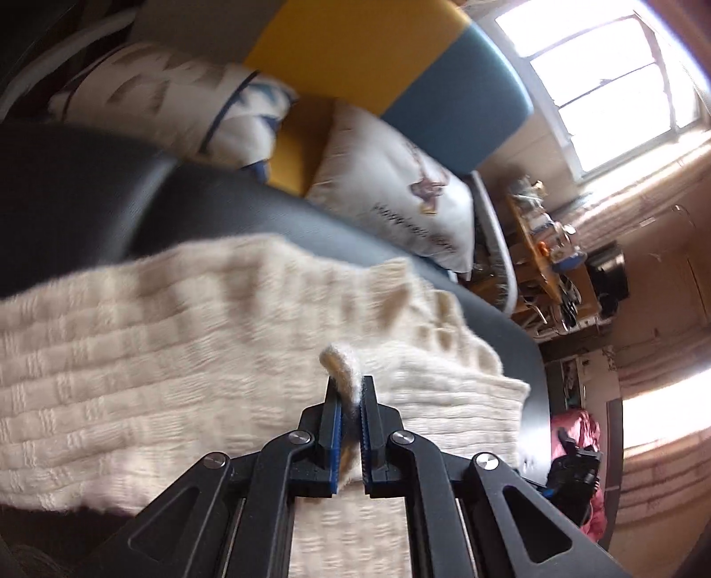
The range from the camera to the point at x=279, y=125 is 44.9 cm.
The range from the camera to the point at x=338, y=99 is 53.2 cm.
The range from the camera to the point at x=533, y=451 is 43.5 cm.
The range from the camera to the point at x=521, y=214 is 101.9 cm.
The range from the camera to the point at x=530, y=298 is 113.5 cm.
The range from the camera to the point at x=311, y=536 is 13.2 cm.
